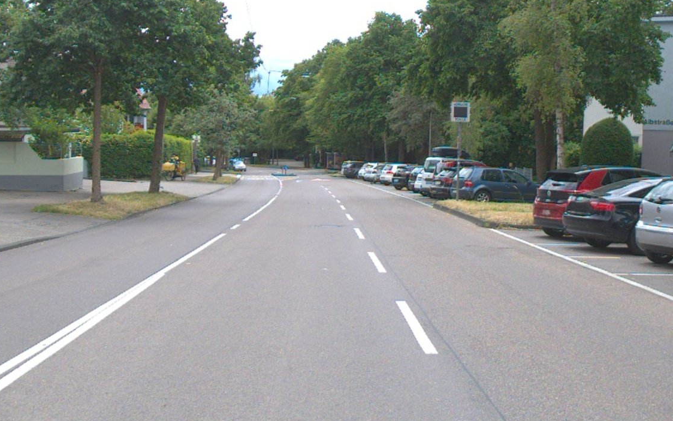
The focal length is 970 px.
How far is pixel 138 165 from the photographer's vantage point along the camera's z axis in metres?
63.7

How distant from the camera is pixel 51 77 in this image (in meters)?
25.8

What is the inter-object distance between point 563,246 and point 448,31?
2003 cm

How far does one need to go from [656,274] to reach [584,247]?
455 centimetres

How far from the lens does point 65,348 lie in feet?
26.7

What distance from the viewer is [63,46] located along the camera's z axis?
2491 centimetres

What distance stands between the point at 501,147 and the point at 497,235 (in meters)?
58.5

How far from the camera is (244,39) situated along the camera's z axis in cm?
3656

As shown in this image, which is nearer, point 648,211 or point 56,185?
point 648,211

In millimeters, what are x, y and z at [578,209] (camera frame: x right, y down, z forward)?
(4534, -27, 18121)

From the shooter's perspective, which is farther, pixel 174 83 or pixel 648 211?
pixel 174 83

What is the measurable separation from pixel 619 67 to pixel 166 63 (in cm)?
1705

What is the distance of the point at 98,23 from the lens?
25.0 m

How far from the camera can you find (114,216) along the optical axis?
2594cm

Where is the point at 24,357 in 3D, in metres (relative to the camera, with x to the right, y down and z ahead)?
(-2.50, 1.12, 7.85)

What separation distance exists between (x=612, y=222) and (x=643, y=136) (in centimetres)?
3830

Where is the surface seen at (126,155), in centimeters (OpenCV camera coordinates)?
(-1371, -346, 6325)

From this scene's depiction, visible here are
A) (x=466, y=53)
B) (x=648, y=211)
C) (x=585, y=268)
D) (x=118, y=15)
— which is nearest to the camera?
(x=585, y=268)

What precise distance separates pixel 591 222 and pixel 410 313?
27.9 ft

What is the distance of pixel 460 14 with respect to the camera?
122 ft

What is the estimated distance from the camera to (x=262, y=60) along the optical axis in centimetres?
3698

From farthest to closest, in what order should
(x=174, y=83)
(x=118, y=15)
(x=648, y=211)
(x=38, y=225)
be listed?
(x=174, y=83)
(x=118, y=15)
(x=38, y=225)
(x=648, y=211)

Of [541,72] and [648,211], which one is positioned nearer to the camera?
[648,211]
